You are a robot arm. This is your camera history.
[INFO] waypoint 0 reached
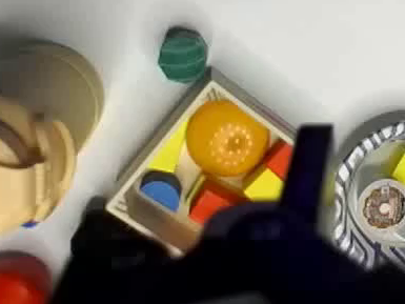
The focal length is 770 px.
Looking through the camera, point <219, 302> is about 11.8 cm away.
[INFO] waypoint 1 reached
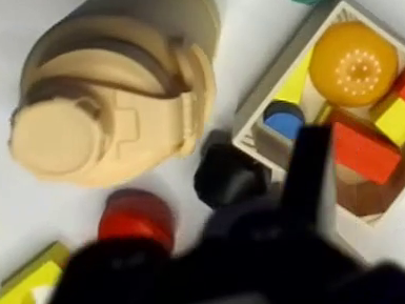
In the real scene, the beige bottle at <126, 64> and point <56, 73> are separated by 3.3 cm, point to point.
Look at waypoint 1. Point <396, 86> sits 60.1 cm from the camera.
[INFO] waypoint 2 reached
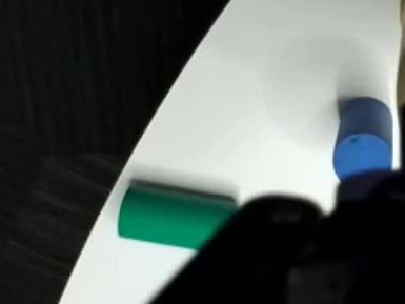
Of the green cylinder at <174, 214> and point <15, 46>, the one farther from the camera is point <15, 46>.
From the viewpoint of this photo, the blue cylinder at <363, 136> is 36.8 cm away.
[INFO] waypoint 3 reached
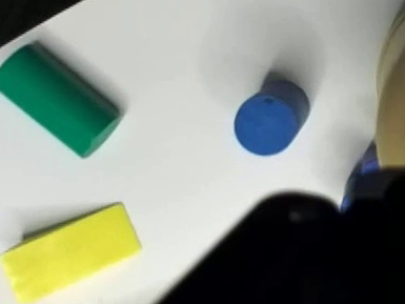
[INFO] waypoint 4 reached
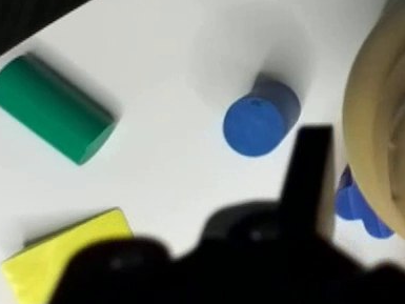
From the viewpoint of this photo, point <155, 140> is 45.2 cm away.
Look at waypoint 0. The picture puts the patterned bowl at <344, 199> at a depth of 69.4 cm.
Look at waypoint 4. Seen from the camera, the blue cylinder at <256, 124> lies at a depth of 37.6 cm.
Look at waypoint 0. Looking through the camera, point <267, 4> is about 67.6 cm away.
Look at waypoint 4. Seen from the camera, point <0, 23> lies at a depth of 130.7 cm.
